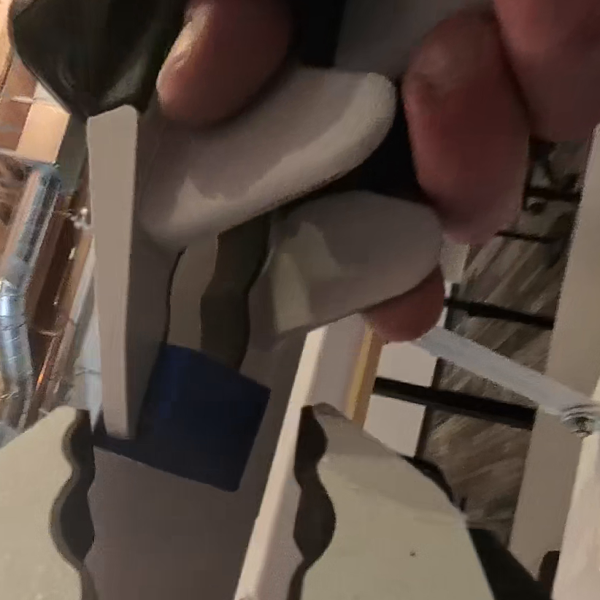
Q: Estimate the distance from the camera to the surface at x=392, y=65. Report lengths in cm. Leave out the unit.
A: 15.0
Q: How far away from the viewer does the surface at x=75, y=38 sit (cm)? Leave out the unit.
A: 21.0
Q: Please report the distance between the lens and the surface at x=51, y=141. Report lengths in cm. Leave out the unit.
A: 351.6
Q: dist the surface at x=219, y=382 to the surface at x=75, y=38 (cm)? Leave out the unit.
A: 14.5
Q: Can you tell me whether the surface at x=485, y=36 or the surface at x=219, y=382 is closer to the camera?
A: surface at x=219, y=382
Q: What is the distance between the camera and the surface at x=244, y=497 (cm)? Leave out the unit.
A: 27.1
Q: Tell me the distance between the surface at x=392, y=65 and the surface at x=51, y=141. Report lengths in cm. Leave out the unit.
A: 376.2
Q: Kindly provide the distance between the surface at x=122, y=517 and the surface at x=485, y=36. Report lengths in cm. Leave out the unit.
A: 30.6
